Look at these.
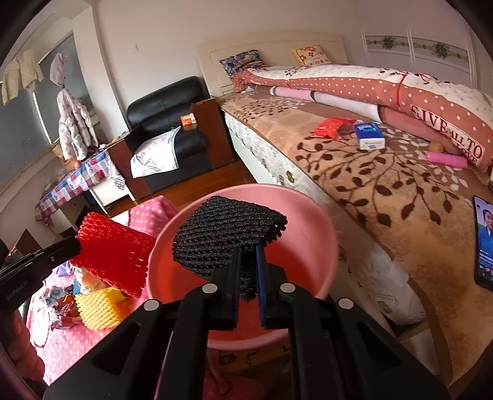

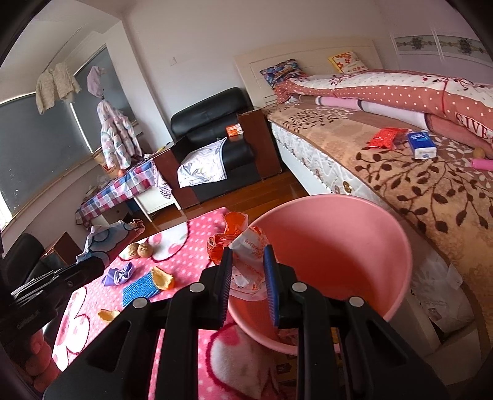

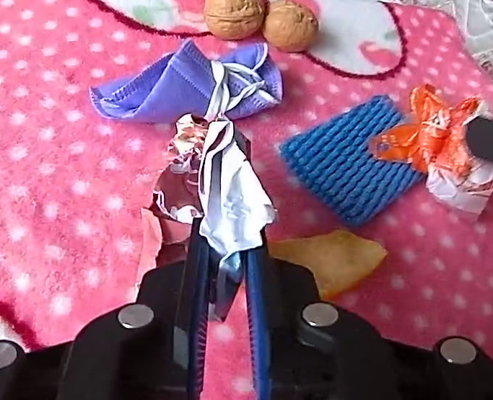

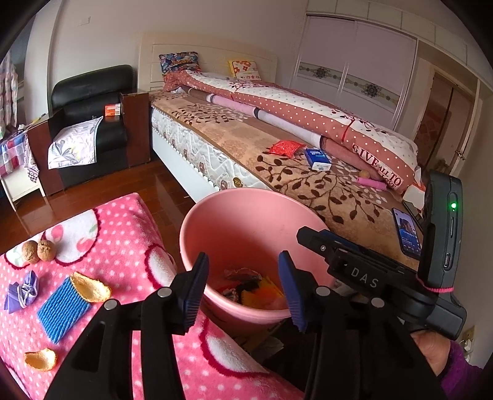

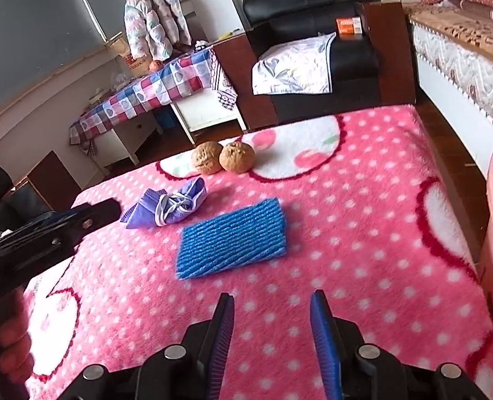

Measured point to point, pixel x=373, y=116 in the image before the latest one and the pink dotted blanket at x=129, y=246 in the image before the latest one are two hundred seventy-nine centimetres apart.
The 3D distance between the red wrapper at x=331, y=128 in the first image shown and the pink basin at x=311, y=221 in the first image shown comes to twenty-five centimetres.
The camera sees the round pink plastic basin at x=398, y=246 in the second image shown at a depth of sixteen centimetres.
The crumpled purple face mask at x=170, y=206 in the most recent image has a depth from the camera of twenty-seven centimetres.
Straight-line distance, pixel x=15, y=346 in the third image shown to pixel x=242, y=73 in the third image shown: eighteen centimetres.
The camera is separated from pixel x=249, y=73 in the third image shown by twenty-three centimetres.
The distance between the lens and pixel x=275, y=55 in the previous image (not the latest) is one hundred ninety-seven centimetres.
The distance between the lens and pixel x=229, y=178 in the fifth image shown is thirty centimetres.
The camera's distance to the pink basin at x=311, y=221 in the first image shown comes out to twenty-four centimetres.
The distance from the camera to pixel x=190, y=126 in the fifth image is one hundred seventy-two centimetres.
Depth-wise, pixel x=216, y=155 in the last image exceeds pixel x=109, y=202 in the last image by ten centimetres.
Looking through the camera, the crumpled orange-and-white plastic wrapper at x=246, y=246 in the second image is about thirteen centimetres away.
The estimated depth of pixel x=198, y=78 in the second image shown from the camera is one hundred sixty-seven centimetres.
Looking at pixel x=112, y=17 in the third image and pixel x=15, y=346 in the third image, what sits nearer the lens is pixel x=15, y=346 in the third image.
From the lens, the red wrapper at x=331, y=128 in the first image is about thirty-six centimetres away.
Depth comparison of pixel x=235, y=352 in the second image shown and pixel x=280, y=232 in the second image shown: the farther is pixel x=280, y=232 in the second image shown.
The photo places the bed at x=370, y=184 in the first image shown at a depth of twenty-five centimetres.
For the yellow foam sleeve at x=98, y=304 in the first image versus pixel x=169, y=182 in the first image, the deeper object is pixel x=169, y=182 in the first image.
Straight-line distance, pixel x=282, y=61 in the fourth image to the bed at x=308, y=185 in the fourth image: two hundred seventy-eight centimetres.
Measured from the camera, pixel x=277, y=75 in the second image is one hundred fifty centimetres away.
